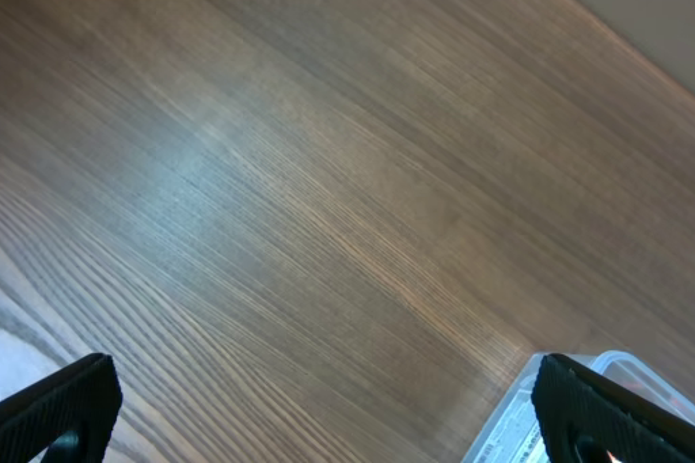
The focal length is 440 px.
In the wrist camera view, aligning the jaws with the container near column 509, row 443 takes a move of 15.4 centimetres right and 26.8 centimetres down.
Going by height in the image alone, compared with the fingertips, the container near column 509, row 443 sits lower.
